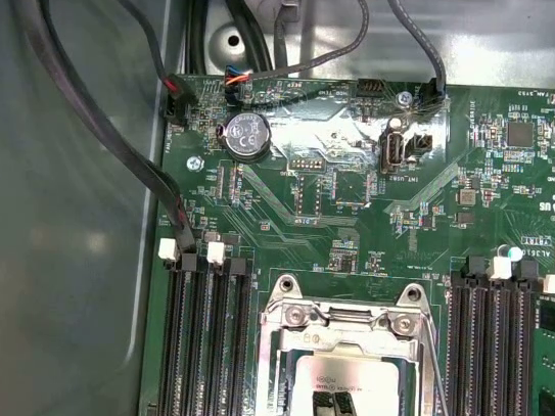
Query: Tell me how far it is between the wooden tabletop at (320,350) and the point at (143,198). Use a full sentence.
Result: I can't answer that: there isn't a wooden tabletop in the photo.
Query: Tell me how far into the scene the green board at (360,224) sits, measured from the camera. Use a full sentence.
Result: The image puts the green board at (360,224) at a depth of 7.1 inches.
Query: Quick one: the point at (484,335) nearer the lens than the point at (332,10)? True or false?
Result: true
Query: The point at (43,104) — depth? Use a full sentence.
Result: In this image, the depth of the point at (43,104) is roughly 4.4 inches.
